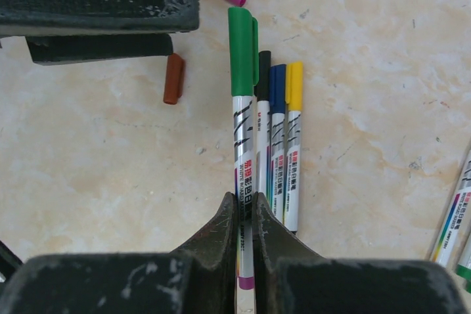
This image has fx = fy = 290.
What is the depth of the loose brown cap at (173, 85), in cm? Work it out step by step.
Actual size ≈ 4.2 cm
Opposite edges: (172, 103), (177, 54)
Size in pixels = √((177 - 172)² + (103 - 54)²) = 49 px
Depth = focal length × actual size / size in pixels = 290 × 4.2 / 49 = 24.9 cm
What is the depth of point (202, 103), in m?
0.237
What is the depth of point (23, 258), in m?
0.232
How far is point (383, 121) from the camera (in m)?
0.227
